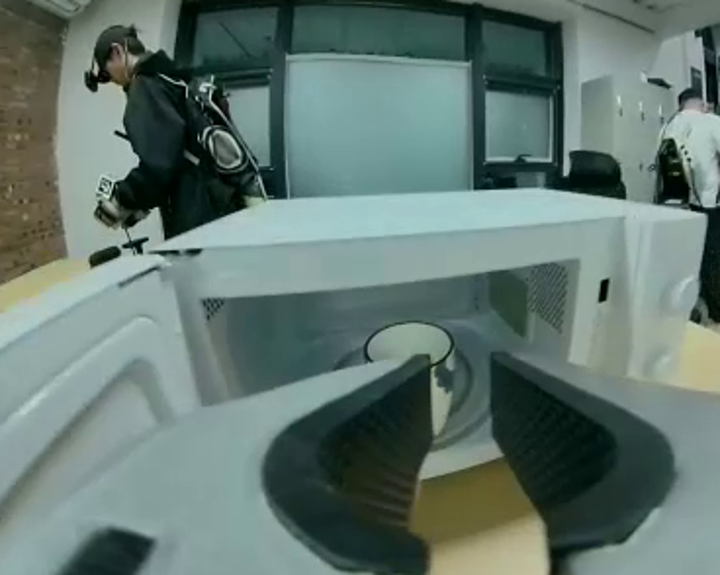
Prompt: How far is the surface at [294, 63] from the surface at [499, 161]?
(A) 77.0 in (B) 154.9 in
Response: A

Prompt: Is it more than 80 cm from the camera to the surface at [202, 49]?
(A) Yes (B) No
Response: A

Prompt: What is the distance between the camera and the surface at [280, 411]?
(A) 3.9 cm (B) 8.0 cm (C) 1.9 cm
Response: B

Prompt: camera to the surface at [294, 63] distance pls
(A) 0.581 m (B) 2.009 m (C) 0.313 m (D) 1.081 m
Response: B

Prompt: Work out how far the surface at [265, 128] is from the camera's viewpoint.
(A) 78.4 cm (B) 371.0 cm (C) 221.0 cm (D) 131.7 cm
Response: C

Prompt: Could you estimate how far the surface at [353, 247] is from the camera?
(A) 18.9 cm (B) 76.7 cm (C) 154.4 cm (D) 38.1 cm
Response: A

